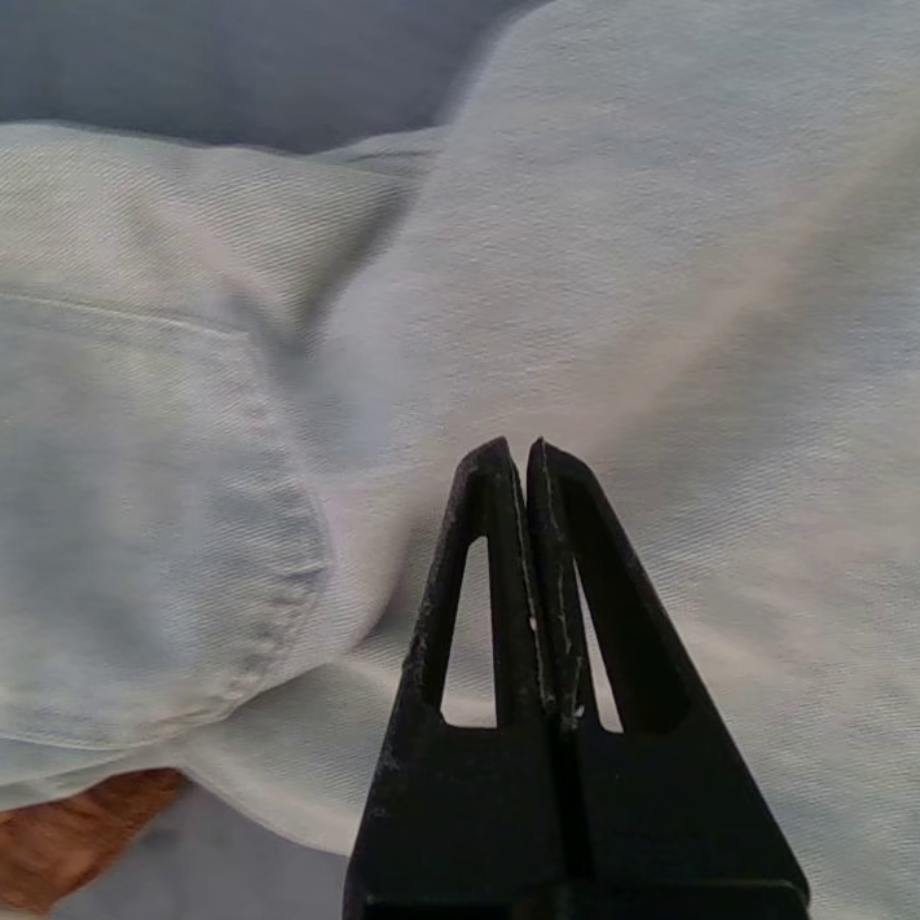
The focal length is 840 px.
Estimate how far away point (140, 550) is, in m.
0.23
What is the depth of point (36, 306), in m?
0.24
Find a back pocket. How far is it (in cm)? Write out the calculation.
Position in the image: (91, 541)
Edge pixels: (62, 744), (120, 311)
Size in pixels = √((120 − 62)² + (744 − 311)²) = 437 px
Real size ≈ 12.4 cm
Distance from the camera = focal length × real size / size in pixels = 840 × 12.4 / 437 = 23.8 cm
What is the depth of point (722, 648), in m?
0.22
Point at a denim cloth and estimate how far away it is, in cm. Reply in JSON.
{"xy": [223, 328], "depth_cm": 22.5}
